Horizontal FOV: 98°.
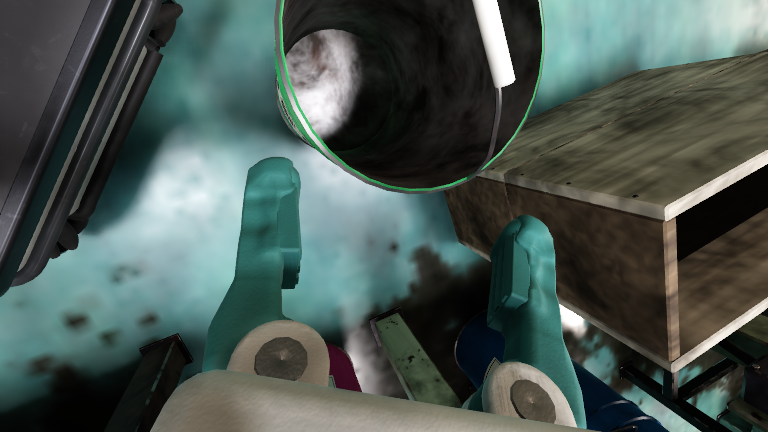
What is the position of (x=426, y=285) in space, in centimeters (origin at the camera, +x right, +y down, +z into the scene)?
(9.6, 15.7, 76.1)

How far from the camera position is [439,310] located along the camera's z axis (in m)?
0.790

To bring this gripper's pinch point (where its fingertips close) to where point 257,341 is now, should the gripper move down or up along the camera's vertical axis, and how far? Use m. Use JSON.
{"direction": "down", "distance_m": 0.026}

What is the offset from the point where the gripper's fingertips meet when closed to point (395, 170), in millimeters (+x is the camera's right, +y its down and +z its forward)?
(7, -50, 260)

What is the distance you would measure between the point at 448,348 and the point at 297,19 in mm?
751

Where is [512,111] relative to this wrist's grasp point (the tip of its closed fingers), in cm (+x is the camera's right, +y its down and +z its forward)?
(11.5, -9.7, 19.5)

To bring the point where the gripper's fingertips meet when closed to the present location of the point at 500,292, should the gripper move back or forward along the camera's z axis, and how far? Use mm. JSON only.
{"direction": "back", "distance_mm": 23}

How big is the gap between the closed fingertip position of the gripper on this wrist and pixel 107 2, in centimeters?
34.5

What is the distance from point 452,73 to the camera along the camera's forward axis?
42.6cm

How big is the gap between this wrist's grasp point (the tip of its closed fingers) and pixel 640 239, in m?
0.314

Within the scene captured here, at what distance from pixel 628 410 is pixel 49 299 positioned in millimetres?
938

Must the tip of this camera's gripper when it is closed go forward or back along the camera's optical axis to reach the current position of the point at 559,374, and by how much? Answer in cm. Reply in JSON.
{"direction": "back", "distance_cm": 4.7}

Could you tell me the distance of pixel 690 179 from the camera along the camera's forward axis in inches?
12.30

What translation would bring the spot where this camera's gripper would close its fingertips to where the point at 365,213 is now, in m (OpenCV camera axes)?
(-0.043, -0.003, 0.548)

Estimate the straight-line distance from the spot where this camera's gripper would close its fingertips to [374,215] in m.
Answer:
0.556

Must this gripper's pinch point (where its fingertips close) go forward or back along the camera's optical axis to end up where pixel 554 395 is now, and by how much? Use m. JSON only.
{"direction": "back", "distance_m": 0.053}

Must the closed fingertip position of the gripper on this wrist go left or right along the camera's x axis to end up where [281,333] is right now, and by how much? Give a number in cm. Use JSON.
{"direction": "left", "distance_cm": 2.7}

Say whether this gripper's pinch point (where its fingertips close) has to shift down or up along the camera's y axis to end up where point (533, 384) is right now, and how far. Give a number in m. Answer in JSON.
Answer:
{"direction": "down", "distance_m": 0.037}

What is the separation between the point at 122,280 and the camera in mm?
564

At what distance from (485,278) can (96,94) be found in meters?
0.765
